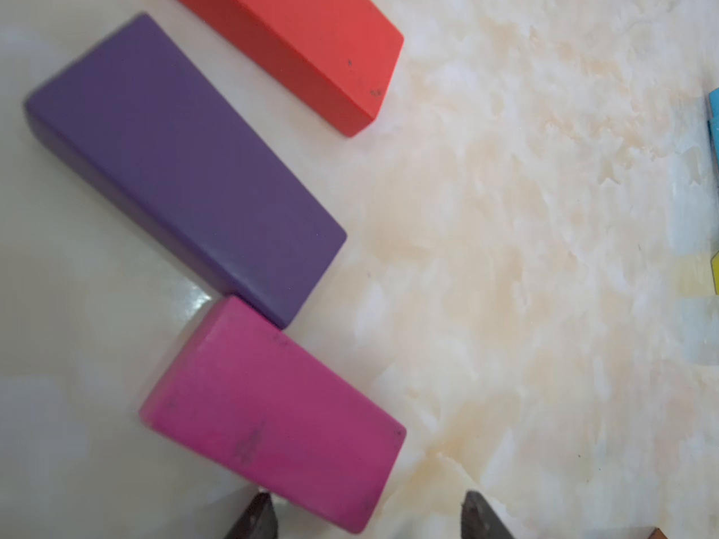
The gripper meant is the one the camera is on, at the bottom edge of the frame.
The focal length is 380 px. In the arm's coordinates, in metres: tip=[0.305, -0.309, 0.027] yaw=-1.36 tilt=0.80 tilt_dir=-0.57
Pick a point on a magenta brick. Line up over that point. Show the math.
Magenta brick: at (272, 415)
Going straight down, the gripper lands at: (366, 512)
Offset right in the picture ~ -0.025 m
Offset up in the picture ~ 0.026 m
Picture right, in the arm's axes = (cos(yaw), sin(yaw)) = (cos(-1.36), sin(-1.36)) = (0.209, -0.978)
Picture up, in the arm's axes = (-sin(yaw), cos(yaw)) = (0.978, 0.209)
Move = offset right * picture right + offset up * picture up = -0.025 * (0.209, -0.978) + 0.026 * (0.978, 0.209) = (0.020, 0.030) m
New position = tip + move = (0.305, -0.309) + (0.020, 0.030) = (0.325, -0.279) m
Length of the move = sqrt(0.020**2 + 0.030**2) = 0.036 m
Lined up to begin with (within 0.02 m)? 0.036 >= 0.02, so no
